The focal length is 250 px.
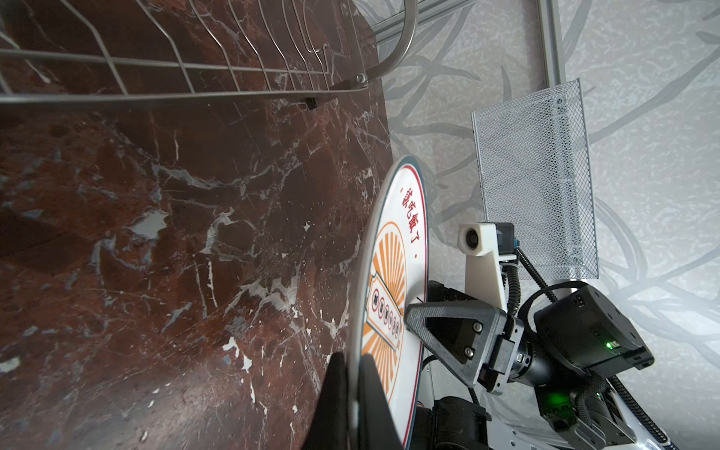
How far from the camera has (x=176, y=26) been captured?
0.611 ft

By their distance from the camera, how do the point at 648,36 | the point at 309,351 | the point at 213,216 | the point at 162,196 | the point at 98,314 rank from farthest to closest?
the point at 648,36
the point at 309,351
the point at 213,216
the point at 162,196
the point at 98,314

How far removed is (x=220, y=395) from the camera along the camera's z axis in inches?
7.34

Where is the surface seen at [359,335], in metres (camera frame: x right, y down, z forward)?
(0.000, 0.036, 0.087)

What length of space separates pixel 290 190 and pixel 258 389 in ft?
0.59

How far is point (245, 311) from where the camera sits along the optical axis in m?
0.21

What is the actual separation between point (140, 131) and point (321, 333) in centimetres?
24.5

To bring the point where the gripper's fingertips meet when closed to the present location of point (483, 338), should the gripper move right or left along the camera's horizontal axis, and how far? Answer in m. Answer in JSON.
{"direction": "right", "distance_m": 0.104}

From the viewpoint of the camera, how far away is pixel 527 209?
0.57 meters

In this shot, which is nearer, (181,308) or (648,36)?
(181,308)

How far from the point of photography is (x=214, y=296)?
0.624 ft

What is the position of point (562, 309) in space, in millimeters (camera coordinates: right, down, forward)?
(197, 78, 244)

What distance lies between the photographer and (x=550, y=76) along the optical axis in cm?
52.7

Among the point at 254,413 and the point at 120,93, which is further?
the point at 254,413

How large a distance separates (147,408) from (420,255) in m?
0.21

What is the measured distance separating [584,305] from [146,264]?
349 mm

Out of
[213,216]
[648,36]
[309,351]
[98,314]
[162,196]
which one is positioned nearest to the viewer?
[98,314]

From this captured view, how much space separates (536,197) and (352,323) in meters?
0.63

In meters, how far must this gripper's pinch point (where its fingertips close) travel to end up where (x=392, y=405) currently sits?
0.09

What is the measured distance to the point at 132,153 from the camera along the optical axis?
0.15 meters

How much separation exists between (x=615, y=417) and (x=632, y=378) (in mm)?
488

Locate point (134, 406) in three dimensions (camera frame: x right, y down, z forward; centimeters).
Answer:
(-12.6, 9.6, 14.2)

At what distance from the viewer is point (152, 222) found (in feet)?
0.52

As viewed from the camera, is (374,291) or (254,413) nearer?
(374,291)

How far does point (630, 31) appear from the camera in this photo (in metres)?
0.49

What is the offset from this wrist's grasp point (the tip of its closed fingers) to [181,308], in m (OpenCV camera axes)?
(-0.118, 0.002, 0.075)

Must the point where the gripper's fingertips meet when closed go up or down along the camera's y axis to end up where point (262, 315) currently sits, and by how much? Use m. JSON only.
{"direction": "down", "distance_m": 0.026}
